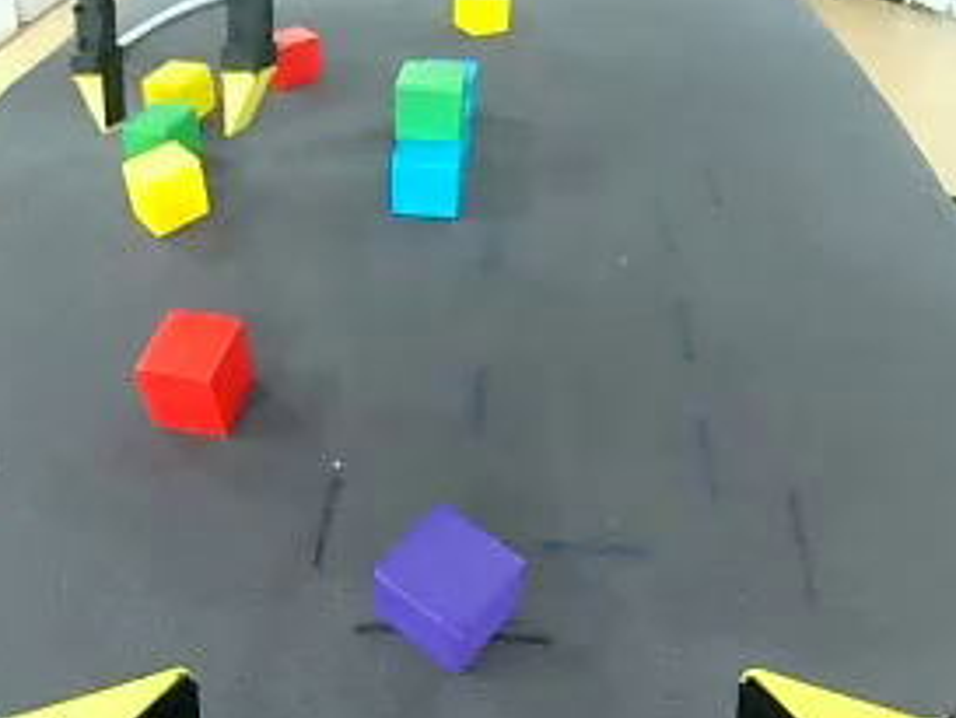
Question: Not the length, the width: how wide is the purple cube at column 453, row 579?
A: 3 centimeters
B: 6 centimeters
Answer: A: 3 centimeters

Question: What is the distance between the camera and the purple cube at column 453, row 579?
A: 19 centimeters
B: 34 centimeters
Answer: A: 19 centimeters

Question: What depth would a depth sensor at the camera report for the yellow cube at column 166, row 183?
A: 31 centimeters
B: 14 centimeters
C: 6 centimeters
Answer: A: 31 centimeters

